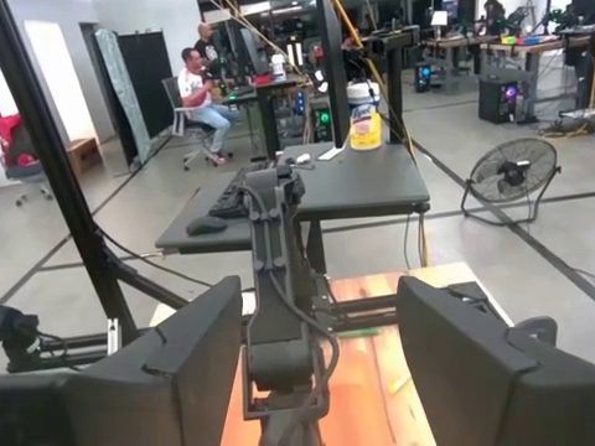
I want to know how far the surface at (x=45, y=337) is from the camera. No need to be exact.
~87 cm.
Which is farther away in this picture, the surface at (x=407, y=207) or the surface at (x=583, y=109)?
The surface at (x=583, y=109).
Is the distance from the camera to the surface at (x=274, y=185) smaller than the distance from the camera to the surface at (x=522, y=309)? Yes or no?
Yes.
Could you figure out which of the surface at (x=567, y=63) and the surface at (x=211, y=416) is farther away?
The surface at (x=567, y=63).
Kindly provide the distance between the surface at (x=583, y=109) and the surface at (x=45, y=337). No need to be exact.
~508 cm.
